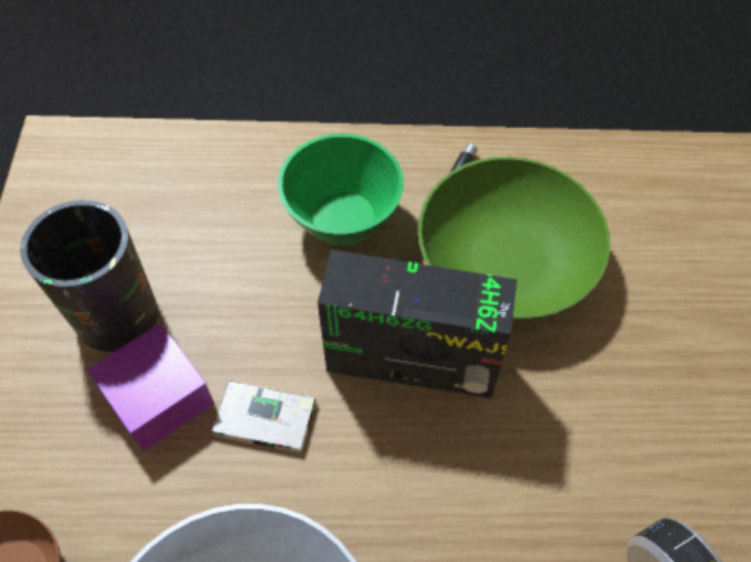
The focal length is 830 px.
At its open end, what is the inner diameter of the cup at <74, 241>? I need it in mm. about 66 mm
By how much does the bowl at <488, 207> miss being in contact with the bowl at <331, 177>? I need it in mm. about 20 mm
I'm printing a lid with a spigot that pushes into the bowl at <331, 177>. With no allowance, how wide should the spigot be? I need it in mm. about 101 mm
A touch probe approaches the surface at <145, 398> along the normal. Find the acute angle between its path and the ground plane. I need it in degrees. about 90 deg
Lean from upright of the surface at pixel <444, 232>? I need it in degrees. about 48 deg
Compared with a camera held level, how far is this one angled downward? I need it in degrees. about 60 deg
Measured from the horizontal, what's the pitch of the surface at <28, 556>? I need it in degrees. about 0 deg
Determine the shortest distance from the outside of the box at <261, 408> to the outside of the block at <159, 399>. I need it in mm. about 7 mm
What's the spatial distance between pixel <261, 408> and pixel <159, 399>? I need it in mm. about 78 mm
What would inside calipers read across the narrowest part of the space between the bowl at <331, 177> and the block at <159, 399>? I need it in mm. about 137 mm
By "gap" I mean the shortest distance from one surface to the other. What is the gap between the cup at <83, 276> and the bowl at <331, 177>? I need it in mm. about 123 mm
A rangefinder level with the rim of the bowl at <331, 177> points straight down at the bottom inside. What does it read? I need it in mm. about 52 mm
